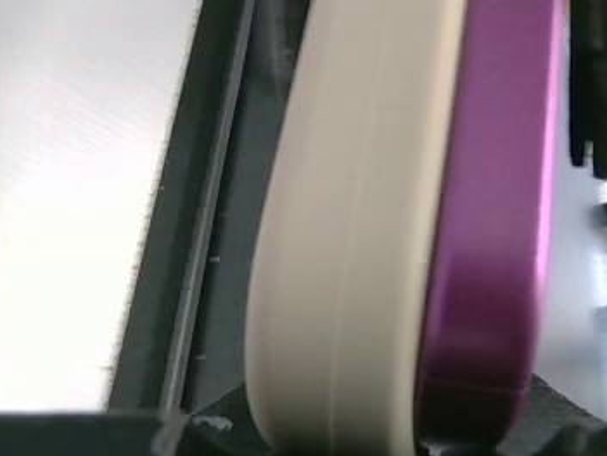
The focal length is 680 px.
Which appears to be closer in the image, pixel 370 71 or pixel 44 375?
pixel 370 71

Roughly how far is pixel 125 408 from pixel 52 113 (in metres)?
0.13

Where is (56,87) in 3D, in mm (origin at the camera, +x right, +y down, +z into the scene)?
(-105, -61, 307)

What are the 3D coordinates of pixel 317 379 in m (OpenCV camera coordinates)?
(0.001, 0.012, 0.054)

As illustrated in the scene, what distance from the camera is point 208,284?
0.34 m

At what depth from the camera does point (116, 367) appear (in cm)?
29.1

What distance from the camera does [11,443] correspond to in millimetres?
36

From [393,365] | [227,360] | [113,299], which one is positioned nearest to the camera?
[393,365]

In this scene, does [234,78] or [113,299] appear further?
[234,78]

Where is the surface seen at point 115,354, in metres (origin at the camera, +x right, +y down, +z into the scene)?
(-0.076, 0.052, 0.293)

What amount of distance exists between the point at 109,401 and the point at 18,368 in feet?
0.13

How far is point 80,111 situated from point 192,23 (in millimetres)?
96

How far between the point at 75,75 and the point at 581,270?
21.29 inches

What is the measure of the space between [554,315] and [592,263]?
5.57 inches

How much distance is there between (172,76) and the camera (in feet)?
1.17

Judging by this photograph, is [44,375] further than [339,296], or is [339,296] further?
[44,375]

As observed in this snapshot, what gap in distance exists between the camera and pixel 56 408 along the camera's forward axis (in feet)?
0.89

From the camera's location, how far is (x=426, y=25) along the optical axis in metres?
0.06

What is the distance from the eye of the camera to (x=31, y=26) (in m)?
0.31

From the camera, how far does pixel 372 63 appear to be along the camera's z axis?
0.197 ft

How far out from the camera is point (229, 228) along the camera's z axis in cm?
35.2

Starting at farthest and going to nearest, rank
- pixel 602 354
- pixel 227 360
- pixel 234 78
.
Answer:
pixel 602 354 > pixel 234 78 > pixel 227 360

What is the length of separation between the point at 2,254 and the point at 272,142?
0.16m
